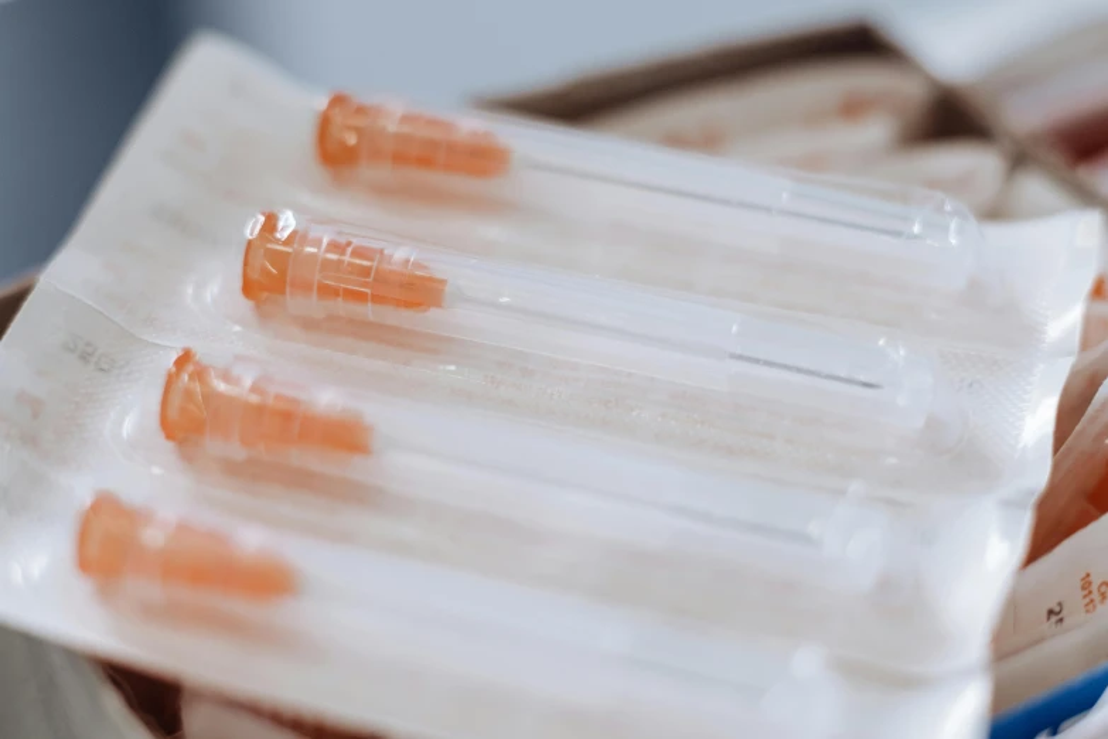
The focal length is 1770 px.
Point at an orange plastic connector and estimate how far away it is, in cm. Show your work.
Pixel: (173, 554)
Endpoints: (79, 531), (295, 585)
Span in the image = √((295 - 79)² + (585 - 531)²) = 223 px
Physical span ≈ 1.8 cm
Distance = focal length · physical span / span in the image = 1770 · 1.8 / 223 = 14.3 cm
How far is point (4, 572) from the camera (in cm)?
14.2
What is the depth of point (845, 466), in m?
0.151
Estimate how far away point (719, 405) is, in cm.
15.5
